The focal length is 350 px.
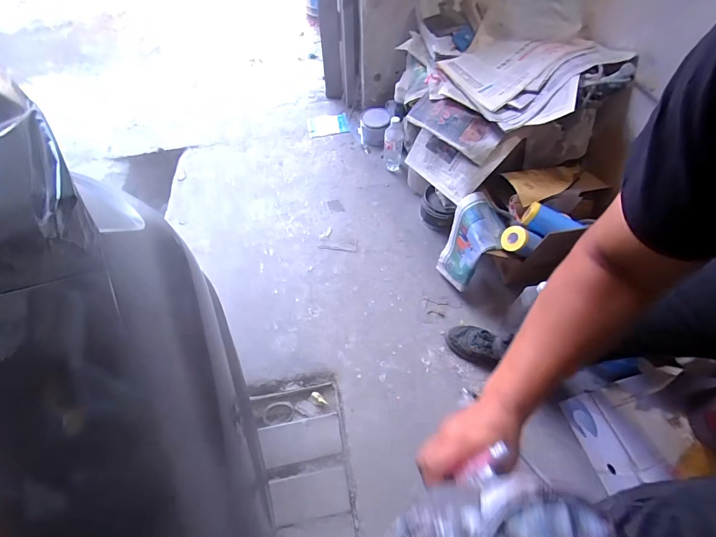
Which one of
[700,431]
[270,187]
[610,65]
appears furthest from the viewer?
[270,187]

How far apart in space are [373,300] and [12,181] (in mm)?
918

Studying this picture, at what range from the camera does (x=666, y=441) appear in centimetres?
75.3

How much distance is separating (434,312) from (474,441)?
2.464 feet

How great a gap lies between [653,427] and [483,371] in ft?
1.234

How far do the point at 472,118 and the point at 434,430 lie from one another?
0.882 m

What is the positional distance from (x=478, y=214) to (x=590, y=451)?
663mm

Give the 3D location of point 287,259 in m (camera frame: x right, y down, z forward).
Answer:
(-0.246, -0.032, 1.212)

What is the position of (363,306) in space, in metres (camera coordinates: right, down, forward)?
(0.018, 0.123, 1.112)

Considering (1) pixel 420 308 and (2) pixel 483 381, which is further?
(1) pixel 420 308

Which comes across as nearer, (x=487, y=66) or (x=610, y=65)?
(x=610, y=65)

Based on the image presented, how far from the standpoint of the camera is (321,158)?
4.817 ft

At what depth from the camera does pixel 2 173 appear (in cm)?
27.8

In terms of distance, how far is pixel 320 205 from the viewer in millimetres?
1337

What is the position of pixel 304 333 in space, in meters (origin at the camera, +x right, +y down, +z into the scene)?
(-0.167, 0.200, 1.076)

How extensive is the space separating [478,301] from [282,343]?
69.6 centimetres

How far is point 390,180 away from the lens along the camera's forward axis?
139.7 cm

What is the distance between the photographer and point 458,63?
1.128 m

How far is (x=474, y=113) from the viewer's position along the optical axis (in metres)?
1.004

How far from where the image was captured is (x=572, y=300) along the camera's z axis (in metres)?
0.362

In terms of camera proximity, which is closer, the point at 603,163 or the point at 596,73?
the point at 596,73

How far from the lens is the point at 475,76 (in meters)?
1.090

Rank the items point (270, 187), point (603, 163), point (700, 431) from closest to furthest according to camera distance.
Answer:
1. point (700, 431)
2. point (603, 163)
3. point (270, 187)
